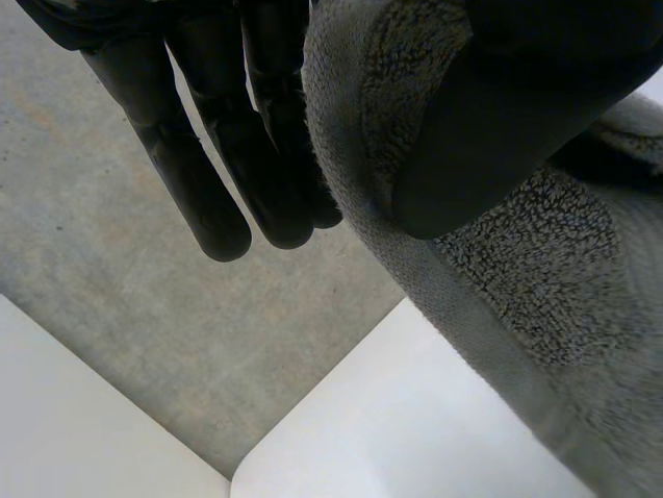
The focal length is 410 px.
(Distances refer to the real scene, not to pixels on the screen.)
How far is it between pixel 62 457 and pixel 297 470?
0.284 meters

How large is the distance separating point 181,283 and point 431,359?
39.9 cm

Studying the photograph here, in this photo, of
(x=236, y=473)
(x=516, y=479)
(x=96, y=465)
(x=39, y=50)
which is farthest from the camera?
(x=236, y=473)

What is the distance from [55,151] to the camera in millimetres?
593

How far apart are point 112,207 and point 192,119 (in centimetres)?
18.0

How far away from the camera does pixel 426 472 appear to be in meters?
0.395

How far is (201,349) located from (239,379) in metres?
0.084

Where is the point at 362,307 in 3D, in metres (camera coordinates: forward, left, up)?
(0.724, -0.055, -0.104)

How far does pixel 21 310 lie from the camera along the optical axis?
0.597 metres

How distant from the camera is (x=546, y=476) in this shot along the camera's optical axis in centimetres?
31.1

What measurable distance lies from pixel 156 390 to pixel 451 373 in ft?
1.539

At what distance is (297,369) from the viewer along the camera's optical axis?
0.709 meters

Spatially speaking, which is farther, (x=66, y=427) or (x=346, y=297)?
(x=346, y=297)

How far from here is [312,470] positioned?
1.733ft

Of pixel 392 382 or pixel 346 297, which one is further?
pixel 346 297

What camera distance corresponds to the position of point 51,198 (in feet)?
1.962

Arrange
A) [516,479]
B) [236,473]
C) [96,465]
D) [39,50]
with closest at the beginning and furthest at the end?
[516,479]
[96,465]
[39,50]
[236,473]

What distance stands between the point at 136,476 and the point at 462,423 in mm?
419

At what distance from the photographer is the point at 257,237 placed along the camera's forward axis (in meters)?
0.669

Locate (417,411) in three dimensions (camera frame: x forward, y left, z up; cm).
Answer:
(47.3, -10.1, -18.9)

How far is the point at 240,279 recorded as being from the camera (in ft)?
2.204

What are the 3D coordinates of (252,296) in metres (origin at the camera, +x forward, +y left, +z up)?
(0.679, 0.131, -0.079)

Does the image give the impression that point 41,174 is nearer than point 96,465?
No
